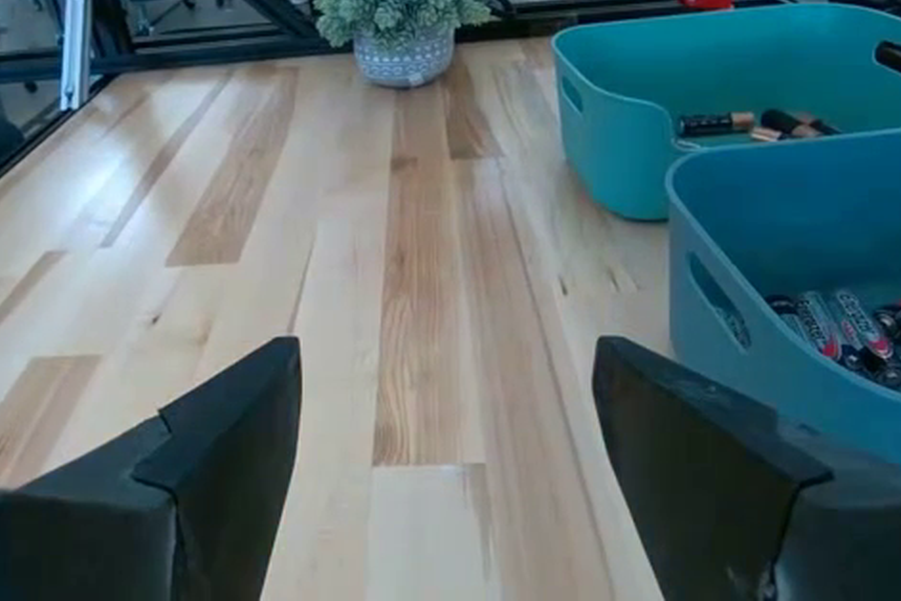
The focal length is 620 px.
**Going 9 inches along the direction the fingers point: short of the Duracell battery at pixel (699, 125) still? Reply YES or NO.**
YES

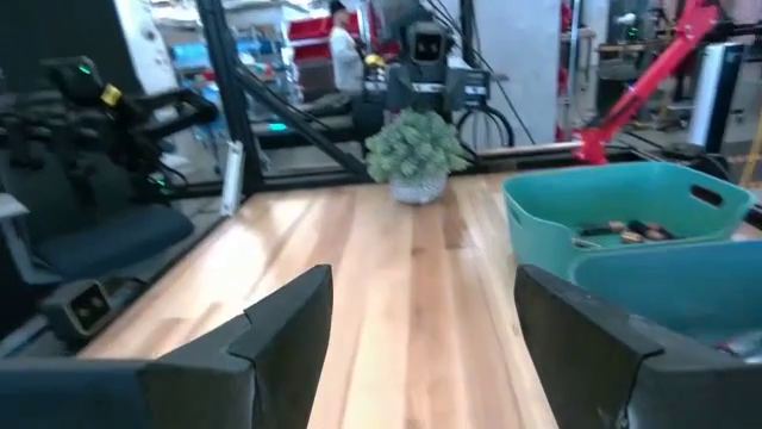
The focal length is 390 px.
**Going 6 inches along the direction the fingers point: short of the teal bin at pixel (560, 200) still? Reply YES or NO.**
YES

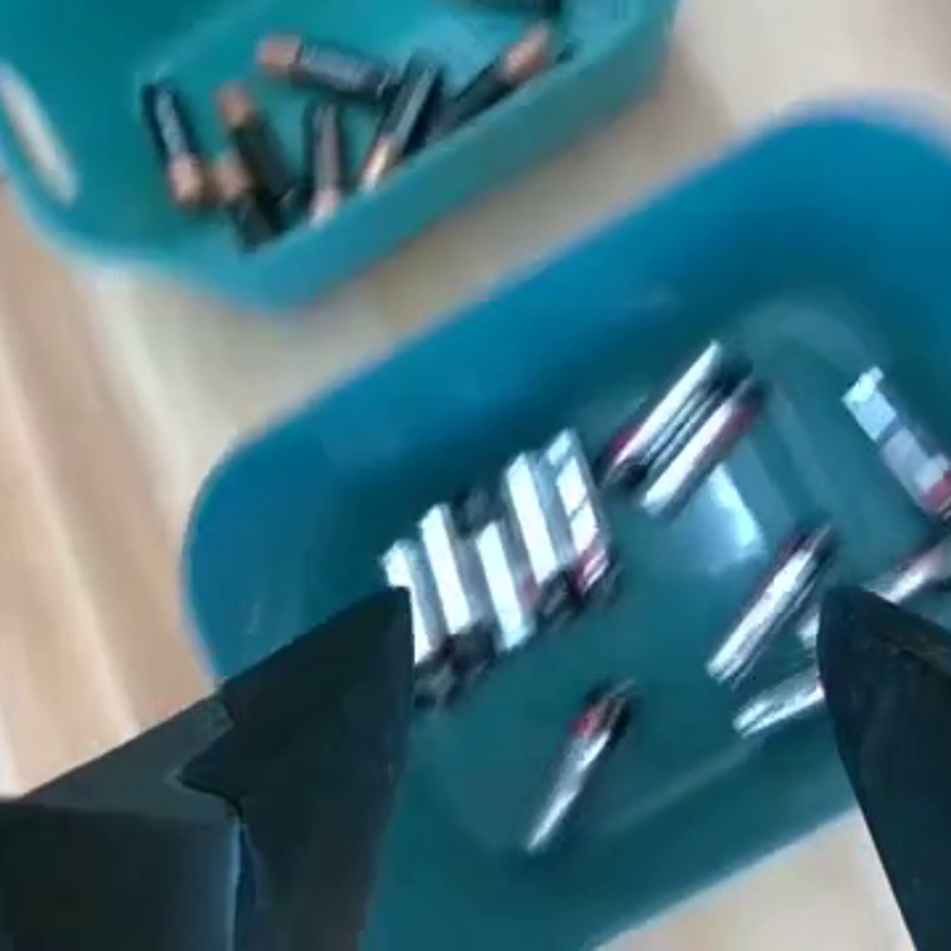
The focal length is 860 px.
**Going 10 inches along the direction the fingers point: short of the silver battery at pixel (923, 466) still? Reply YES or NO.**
NO

